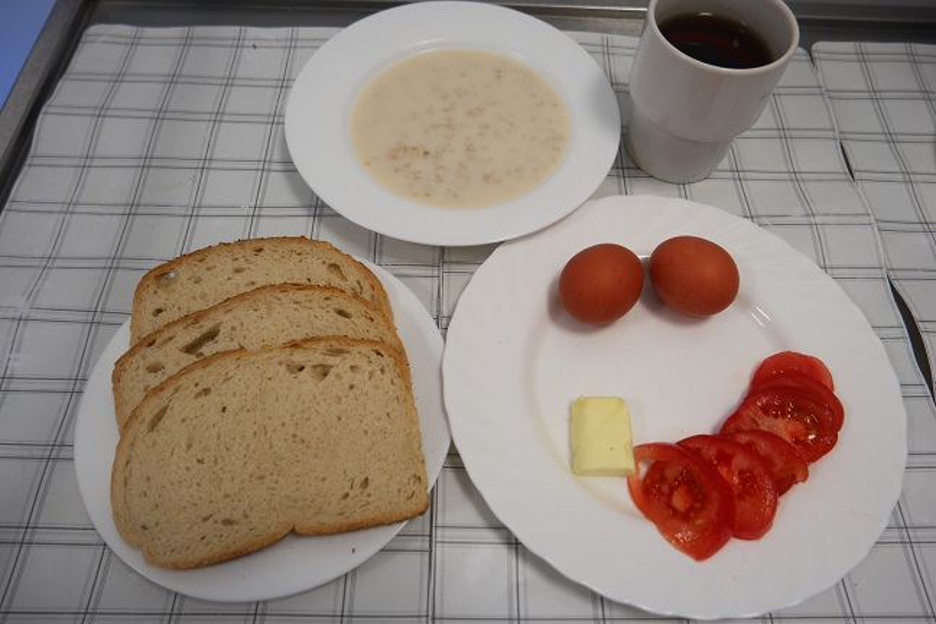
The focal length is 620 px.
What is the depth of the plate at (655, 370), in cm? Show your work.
Edge pixels: (444, 405), (903, 405)
Actual size ~ 25.9 cm
Size in the image = 903 - 444 = 459 px
Distance = focal length * actual size / size in the image = 620 * 25.9 / 459 = 35.0 cm
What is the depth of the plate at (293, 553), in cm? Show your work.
Edge pixels: (73, 437), (450, 435)
Actual size ~ 20.6 cm
Size in the image = sqrt((450 - 73)**2 + (437 - 435)**2) = 377 px
Distance = focal length * actual size / size in the image = 620 * 20.6 / 377 = 33.9 cm
